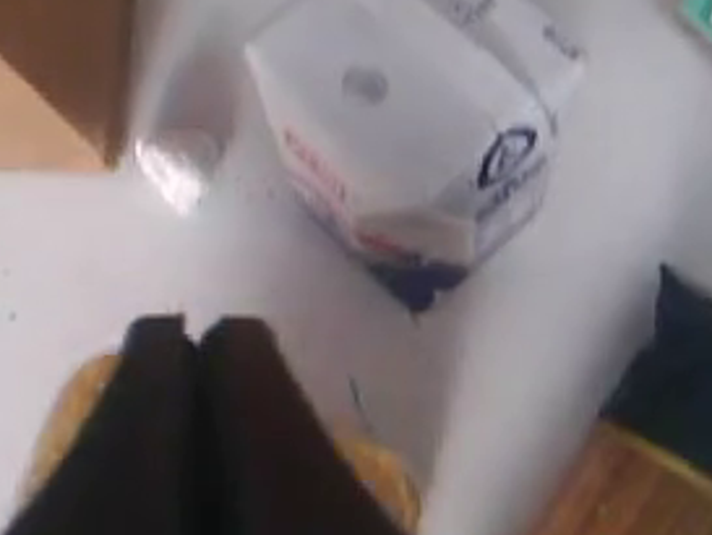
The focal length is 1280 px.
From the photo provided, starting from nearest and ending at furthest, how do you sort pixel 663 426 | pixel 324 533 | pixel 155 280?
pixel 324 533
pixel 663 426
pixel 155 280

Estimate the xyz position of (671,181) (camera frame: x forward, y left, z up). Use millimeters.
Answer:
(314, -73, 21)

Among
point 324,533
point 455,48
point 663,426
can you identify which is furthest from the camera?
point 663,426

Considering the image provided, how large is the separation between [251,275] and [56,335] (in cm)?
5.2

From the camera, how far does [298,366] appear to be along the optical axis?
0.313m

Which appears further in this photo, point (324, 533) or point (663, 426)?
point (663, 426)

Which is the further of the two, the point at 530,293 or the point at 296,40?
the point at 530,293

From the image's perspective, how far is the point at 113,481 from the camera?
0.289 ft

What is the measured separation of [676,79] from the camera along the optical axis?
0.319 m

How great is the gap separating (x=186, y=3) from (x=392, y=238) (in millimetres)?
119

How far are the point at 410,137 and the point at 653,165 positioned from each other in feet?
0.380

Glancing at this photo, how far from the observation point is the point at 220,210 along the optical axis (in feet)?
1.058

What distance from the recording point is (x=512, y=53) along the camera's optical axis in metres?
0.216

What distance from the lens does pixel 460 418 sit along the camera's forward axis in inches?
12.09

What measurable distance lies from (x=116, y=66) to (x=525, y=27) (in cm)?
13.4

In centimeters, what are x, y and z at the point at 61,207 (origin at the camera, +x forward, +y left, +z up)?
(32.8, 7.6, 1.5)

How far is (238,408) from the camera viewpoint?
0.099m

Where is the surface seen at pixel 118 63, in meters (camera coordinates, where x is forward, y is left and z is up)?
(0.320, 0.060, 0.051)

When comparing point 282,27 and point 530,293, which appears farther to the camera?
point 530,293

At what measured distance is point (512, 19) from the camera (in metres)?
0.219

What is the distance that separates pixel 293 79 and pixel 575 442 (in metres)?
0.124

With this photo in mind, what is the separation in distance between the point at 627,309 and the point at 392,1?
11.7 centimetres

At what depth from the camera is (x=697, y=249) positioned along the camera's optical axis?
311 mm
